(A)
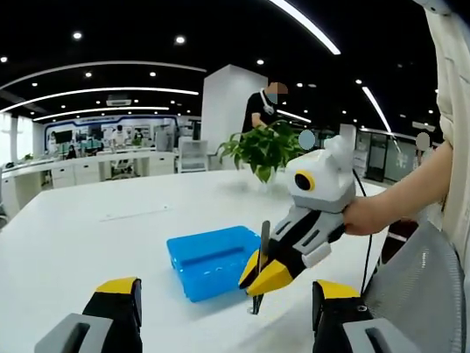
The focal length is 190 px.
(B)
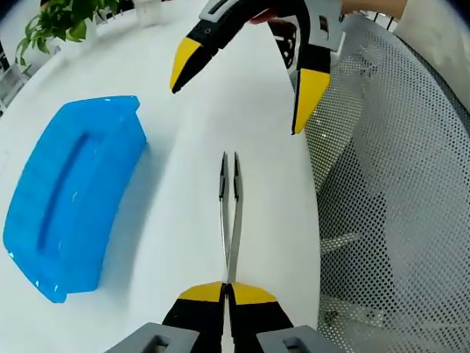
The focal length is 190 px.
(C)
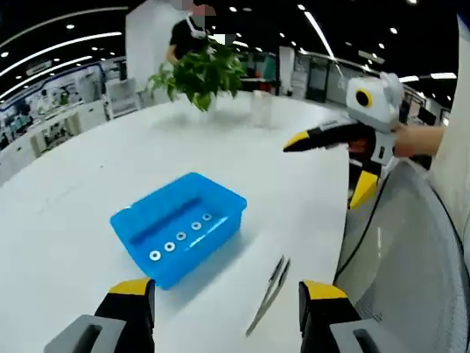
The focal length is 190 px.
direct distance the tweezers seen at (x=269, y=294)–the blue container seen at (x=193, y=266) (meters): 0.1
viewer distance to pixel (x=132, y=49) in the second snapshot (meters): 0.3
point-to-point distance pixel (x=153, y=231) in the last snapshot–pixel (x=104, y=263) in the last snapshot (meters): 0.1
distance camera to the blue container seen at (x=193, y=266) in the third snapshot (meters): 0.2
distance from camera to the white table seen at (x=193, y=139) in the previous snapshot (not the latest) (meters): 0.2
